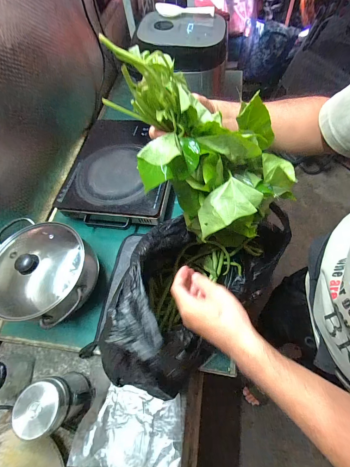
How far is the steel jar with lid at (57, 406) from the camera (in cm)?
43.5
